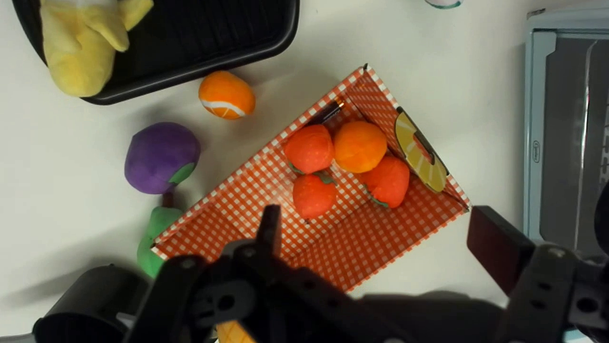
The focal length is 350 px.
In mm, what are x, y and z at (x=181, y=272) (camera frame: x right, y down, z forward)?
(-37, 30, 103)

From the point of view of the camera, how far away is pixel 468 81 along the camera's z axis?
399 millimetres

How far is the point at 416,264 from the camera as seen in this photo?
500 millimetres

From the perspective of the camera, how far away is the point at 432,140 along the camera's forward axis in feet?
1.39

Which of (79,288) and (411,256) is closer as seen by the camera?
(79,288)

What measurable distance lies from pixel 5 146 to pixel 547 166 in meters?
0.60

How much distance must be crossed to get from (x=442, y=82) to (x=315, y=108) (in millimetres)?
183

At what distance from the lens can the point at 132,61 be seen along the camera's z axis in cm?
36.4

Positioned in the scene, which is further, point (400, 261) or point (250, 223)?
point (400, 261)

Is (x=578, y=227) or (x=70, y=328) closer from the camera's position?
(x=578, y=227)

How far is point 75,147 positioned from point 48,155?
3.3 cm

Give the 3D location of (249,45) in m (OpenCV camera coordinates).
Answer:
(-0.058, -0.130, 0.358)

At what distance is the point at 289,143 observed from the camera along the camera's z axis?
36.9 cm

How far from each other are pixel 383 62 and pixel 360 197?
0.534ft

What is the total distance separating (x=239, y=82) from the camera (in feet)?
1.13

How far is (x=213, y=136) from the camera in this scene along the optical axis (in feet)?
1.32

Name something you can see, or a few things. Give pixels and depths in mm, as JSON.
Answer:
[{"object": "smaller orange segment-marked toy", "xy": [226, 95], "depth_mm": 338}, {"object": "round orange toy", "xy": [359, 147], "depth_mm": 363}]

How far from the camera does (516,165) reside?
0.45m
